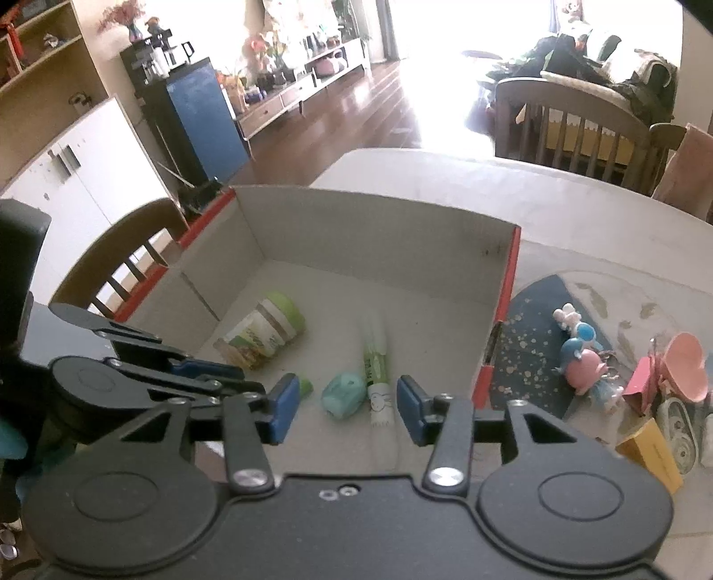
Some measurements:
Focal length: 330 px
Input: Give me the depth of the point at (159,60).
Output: about 1.415 m
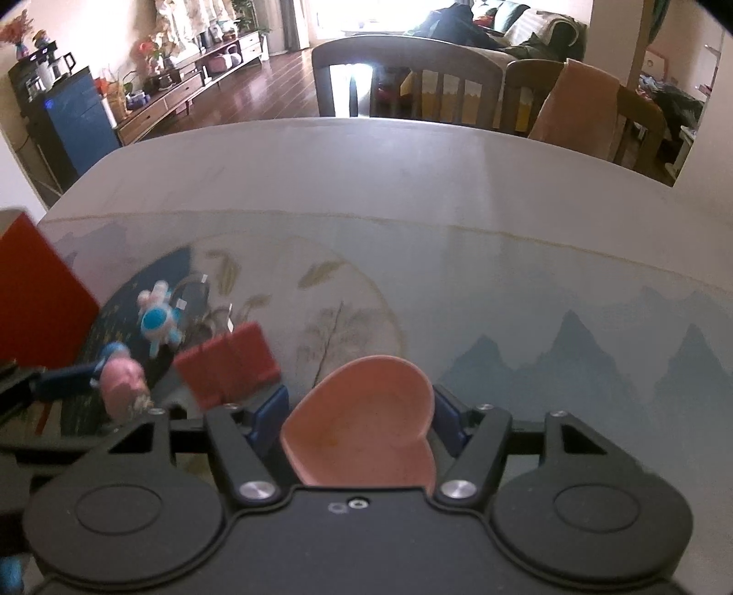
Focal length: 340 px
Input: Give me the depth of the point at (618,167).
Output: about 0.292 m
